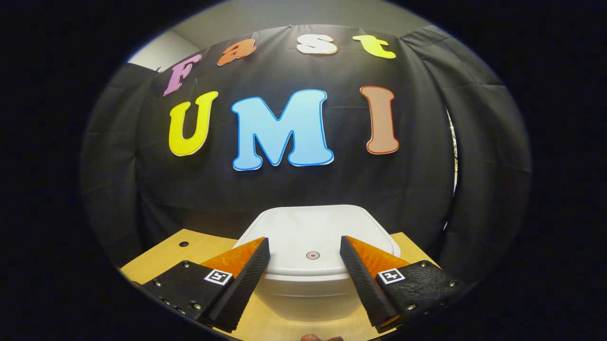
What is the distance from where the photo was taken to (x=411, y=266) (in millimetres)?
63

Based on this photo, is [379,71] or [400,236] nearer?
[379,71]

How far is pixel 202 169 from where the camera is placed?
0.517 meters

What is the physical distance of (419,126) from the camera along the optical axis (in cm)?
48.5

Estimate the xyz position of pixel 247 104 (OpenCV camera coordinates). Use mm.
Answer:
(-214, -299, 472)

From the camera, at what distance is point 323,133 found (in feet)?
1.563

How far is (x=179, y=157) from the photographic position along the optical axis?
500mm

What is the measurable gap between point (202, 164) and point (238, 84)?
408mm

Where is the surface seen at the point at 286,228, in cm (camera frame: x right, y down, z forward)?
(-2.8, 9.3, 21.9)

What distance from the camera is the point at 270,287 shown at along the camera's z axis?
0.117 metres

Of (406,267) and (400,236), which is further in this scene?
(400,236)

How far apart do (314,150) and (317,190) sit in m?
0.160

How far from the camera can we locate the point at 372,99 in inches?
18.34

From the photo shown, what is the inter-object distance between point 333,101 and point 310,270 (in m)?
0.543

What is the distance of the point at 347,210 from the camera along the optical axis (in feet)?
0.905

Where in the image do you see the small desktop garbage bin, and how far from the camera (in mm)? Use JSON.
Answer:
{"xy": [313, 255], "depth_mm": 149}

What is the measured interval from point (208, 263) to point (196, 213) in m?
0.661
